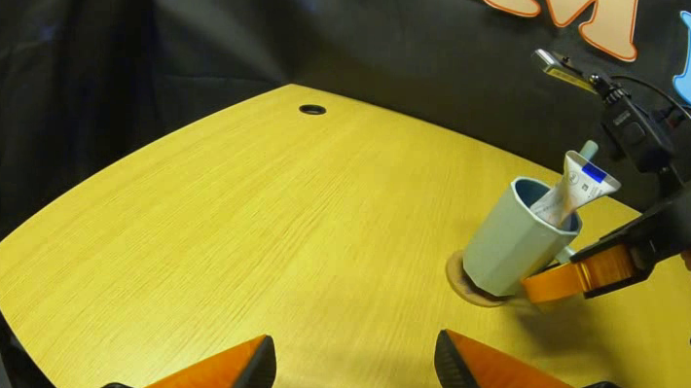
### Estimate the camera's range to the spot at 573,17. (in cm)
roughly 41.0 cm

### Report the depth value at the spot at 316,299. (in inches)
roughly 9.6 in

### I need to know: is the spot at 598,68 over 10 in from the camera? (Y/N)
Y

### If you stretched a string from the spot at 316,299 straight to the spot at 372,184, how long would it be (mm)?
roughly 206 mm

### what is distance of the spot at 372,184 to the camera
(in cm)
roughly 40.6 cm

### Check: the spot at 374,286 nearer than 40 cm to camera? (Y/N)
Y

